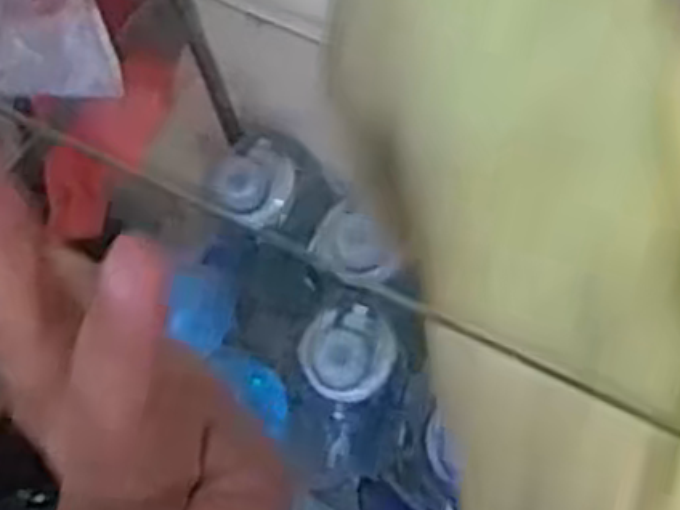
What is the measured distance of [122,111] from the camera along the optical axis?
0.725 m

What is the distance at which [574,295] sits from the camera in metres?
0.207

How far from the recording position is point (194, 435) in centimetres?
27.1

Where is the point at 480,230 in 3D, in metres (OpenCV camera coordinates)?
(0.025, -0.005, 0.213)

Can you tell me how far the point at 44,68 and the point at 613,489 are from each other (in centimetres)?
55.5

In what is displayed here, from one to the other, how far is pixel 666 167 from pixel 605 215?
0.014 meters

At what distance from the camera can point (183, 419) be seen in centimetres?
27.1

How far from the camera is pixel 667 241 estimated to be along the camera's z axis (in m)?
0.204

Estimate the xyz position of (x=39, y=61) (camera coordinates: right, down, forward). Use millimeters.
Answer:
(-173, -112, 692)

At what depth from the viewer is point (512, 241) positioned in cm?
21.1

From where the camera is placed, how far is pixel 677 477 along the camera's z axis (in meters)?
0.197

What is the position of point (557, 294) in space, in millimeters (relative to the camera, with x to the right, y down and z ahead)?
(39, 7, 208)

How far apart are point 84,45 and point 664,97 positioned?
512 mm

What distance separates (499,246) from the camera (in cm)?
21.2

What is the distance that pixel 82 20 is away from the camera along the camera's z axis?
0.659 m
